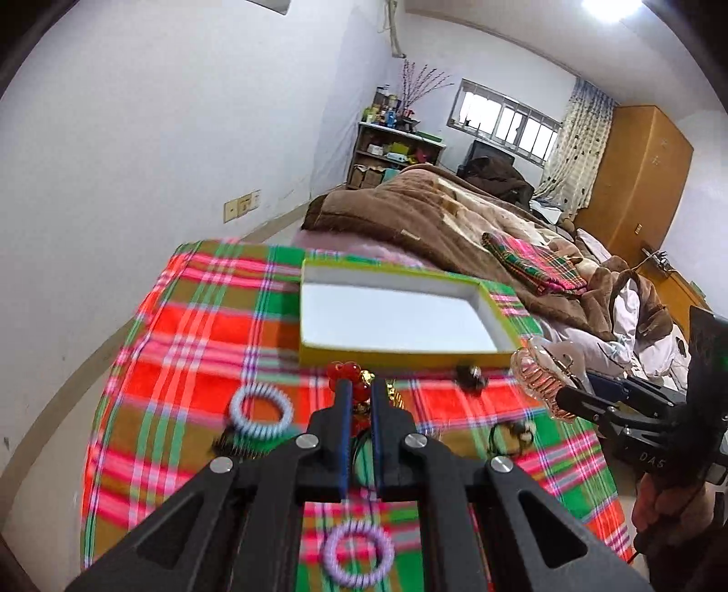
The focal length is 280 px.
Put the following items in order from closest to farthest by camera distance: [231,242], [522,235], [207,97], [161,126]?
[231,242], [161,126], [207,97], [522,235]

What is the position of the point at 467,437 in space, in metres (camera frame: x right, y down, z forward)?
(0.105, 0.121, 0.238)

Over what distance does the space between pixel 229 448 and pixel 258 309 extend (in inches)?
6.63

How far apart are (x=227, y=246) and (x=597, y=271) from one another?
44.43 inches

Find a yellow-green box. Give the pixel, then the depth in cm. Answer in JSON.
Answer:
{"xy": [401, 355], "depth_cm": 26.8}

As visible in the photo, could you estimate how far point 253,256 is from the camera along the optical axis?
0.381 meters

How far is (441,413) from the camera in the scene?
25.6cm

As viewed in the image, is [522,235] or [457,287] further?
[522,235]

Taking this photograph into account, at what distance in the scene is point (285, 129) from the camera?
3.653 feet

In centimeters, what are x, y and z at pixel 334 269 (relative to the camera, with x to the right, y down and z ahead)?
(-3.3, -5.8, 36.7)

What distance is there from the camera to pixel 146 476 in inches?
5.43

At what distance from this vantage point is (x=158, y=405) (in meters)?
0.184

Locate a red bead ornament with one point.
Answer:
(348,374)

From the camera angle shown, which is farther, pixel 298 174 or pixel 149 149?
pixel 298 174

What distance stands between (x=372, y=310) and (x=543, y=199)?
260.3cm

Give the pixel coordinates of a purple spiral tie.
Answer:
[358, 553]

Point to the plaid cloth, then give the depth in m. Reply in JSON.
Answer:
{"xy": [191, 346], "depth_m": 0.241}

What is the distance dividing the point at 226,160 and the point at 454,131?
213.5 cm

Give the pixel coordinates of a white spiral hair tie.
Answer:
(262, 412)

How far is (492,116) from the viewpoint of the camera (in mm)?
1900

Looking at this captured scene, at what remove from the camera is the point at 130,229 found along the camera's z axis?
1.930ft

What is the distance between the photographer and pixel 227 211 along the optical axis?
3.381ft
